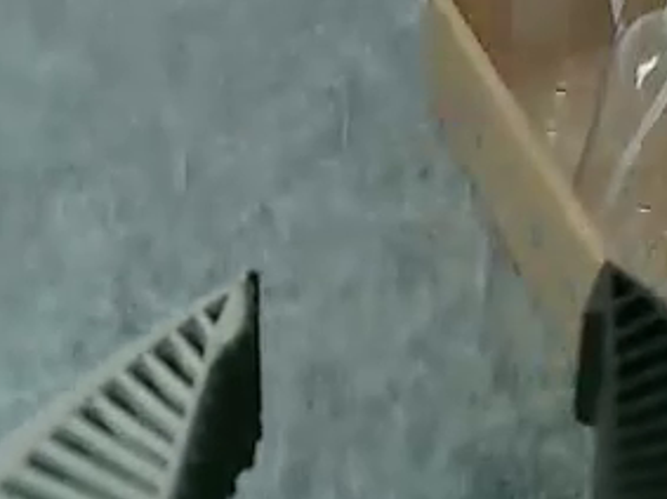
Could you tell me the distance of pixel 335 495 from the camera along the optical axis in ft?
1.003

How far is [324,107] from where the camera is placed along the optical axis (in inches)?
15.85

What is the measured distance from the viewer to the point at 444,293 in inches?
13.74

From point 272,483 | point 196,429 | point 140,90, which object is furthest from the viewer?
point 140,90

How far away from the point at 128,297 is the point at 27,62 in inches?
5.08

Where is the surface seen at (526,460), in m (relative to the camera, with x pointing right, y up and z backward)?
(0.055, -0.060, -0.311)

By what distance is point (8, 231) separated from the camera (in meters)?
0.373

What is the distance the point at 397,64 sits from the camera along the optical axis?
0.415 meters

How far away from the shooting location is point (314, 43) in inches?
16.71

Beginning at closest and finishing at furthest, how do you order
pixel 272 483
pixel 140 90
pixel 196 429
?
pixel 196 429, pixel 272 483, pixel 140 90

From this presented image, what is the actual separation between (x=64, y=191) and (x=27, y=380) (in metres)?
0.077

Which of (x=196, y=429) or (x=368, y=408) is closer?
(x=196, y=429)

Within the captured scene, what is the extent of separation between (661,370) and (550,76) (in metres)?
0.301

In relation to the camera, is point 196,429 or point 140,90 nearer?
point 196,429

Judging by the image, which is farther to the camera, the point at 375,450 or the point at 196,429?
the point at 375,450

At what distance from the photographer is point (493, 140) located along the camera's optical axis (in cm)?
34.0

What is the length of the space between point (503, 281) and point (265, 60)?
13.8cm

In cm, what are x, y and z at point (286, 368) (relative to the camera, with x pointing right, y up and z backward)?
(-1.4, -3.6, -33.2)

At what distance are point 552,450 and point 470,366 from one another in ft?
0.117

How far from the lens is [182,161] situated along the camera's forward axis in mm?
389

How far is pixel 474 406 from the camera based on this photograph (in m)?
0.323

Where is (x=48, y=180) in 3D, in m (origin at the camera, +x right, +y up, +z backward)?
(-0.102, 0.025, -0.386)

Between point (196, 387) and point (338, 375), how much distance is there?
22.4 centimetres
